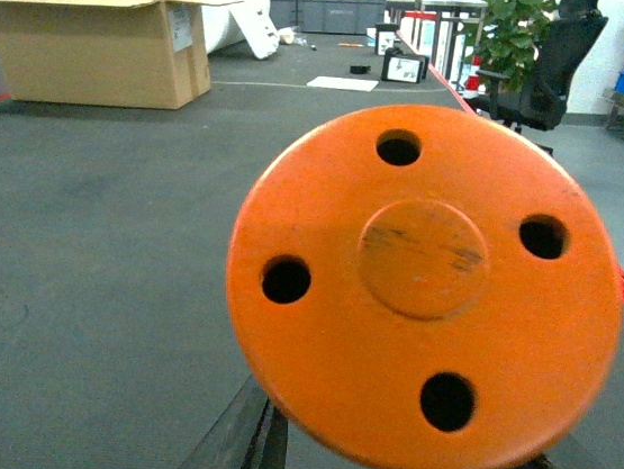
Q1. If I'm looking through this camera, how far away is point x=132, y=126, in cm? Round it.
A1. Approximately 104 cm.

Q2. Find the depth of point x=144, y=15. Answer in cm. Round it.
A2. 107 cm or so.

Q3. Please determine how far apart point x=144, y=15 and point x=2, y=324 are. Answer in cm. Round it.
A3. approx 86 cm

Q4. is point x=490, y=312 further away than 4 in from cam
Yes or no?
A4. No

